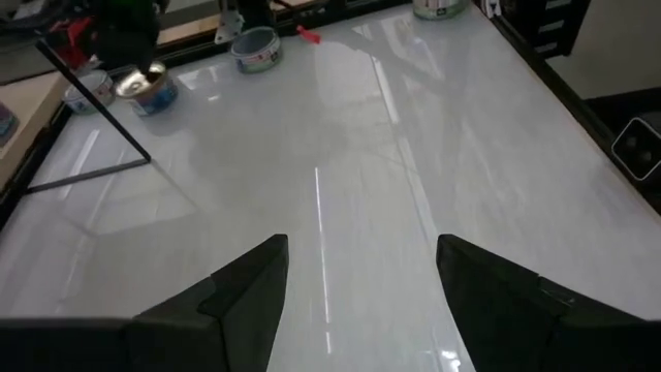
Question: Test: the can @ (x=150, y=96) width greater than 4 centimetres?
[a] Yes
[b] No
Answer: [a] Yes

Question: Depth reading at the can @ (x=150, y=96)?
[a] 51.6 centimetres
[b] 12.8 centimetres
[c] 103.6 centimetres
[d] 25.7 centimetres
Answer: [a] 51.6 centimetres

